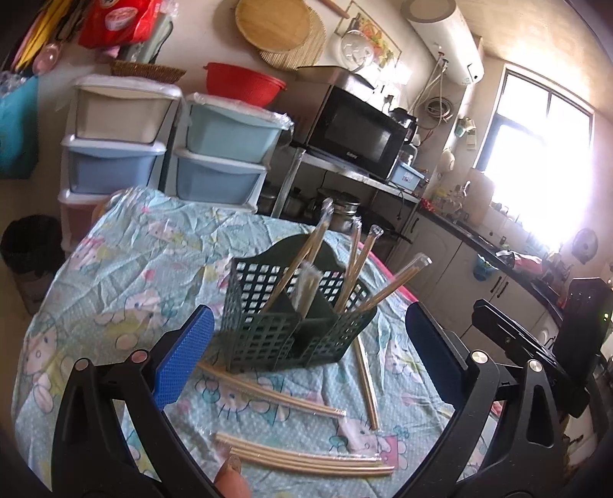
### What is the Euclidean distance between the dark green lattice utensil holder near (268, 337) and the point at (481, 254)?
155.6 cm.

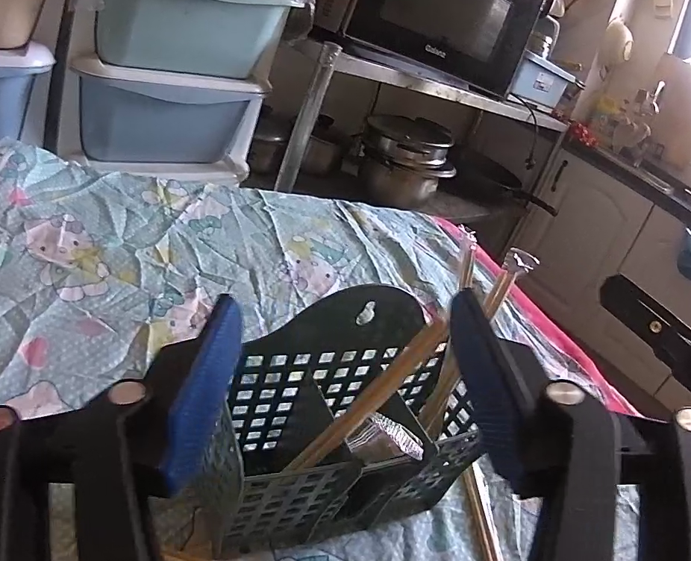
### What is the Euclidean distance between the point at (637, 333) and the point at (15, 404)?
37.0 cm.

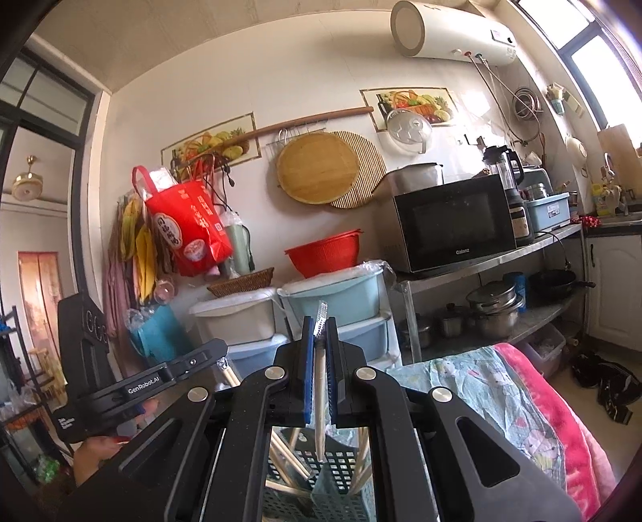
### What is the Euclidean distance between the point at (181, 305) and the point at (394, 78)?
171.7 cm.

